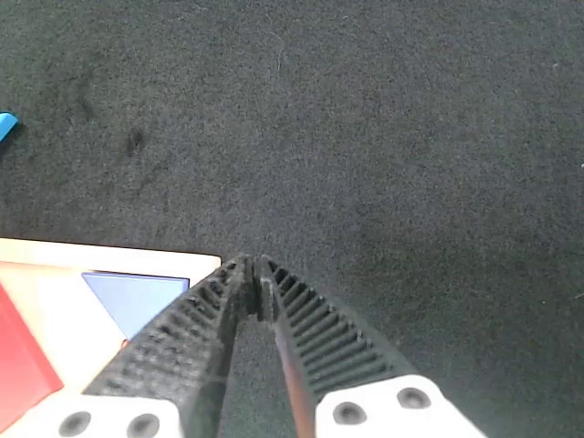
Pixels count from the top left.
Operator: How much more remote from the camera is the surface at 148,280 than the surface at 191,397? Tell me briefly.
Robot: About 10 cm further away.
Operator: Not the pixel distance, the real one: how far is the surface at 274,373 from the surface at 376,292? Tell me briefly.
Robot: Close to 5 cm.
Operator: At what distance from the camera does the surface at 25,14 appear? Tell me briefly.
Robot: Around 22 cm.
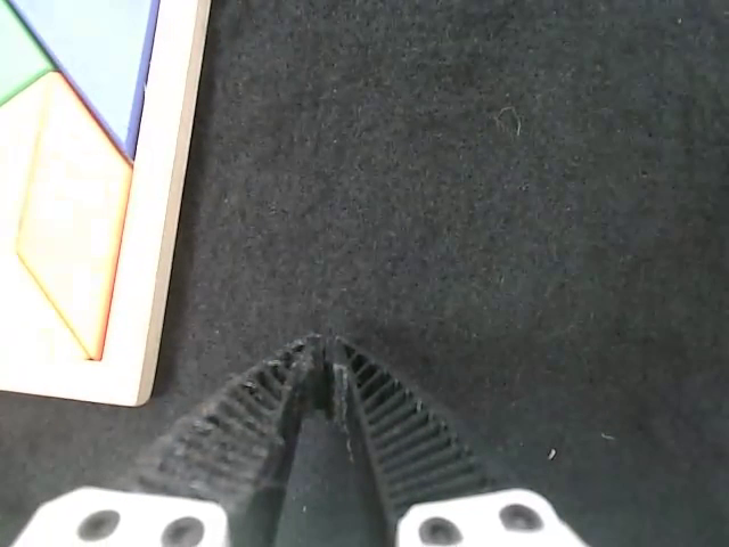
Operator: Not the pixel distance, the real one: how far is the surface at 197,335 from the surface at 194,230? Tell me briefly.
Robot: Close to 3 cm.
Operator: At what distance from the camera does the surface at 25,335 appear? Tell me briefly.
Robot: Around 14 cm.
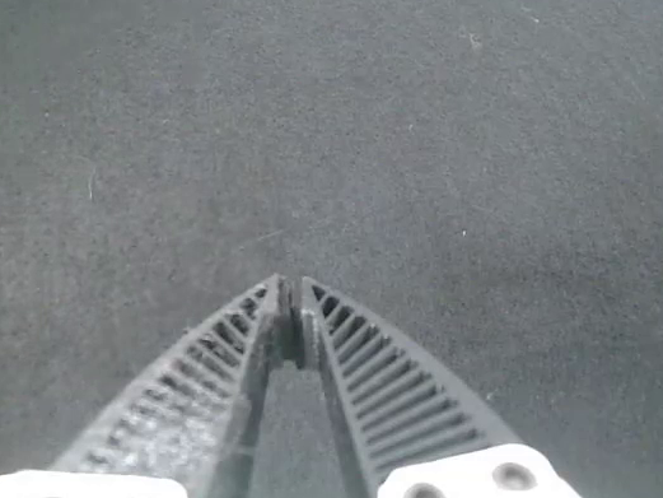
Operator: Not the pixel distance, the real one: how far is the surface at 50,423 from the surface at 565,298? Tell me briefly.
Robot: Close to 17 cm.
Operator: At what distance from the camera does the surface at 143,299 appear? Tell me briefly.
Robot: Around 20 cm.
